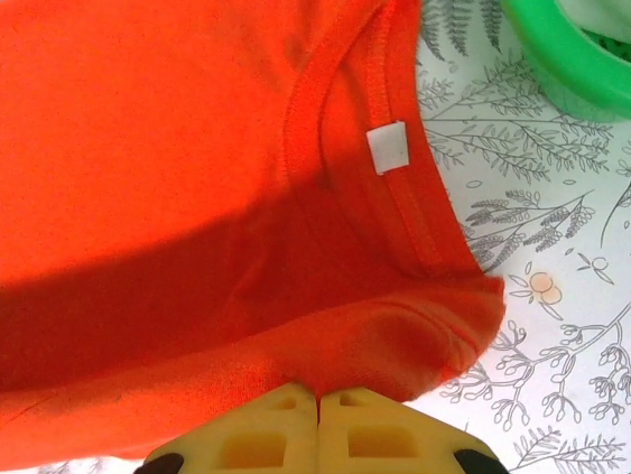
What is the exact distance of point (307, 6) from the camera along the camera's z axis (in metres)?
0.27

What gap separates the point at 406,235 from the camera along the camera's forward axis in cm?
23.5

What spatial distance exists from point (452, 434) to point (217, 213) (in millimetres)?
220

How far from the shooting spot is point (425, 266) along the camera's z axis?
23.1cm

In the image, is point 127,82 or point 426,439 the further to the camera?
point 127,82

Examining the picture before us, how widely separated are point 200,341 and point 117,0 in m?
0.24

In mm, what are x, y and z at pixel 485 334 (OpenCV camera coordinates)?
(82, 47, 210)

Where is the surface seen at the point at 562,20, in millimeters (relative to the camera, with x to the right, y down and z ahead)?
(85, -75, 150)

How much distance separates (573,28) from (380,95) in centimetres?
11.5

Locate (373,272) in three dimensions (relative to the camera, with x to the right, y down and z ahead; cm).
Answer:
(3.2, 2.0, 24.1)

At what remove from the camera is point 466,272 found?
22.8 cm

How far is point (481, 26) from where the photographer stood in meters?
0.25

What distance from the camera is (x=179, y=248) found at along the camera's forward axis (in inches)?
10.58

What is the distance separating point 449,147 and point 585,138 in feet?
0.23

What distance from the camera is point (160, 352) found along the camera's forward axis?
0.26 metres

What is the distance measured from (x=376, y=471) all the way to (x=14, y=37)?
0.38 m

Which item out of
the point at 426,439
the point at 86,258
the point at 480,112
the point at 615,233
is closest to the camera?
the point at 426,439

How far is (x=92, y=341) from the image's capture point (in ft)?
0.89

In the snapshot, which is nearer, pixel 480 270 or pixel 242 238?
pixel 480 270

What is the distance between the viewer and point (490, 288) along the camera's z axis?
22.3cm

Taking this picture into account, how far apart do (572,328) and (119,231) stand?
26.5 cm

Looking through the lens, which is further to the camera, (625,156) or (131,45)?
(131,45)

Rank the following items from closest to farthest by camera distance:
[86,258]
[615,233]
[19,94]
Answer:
[615,233], [86,258], [19,94]
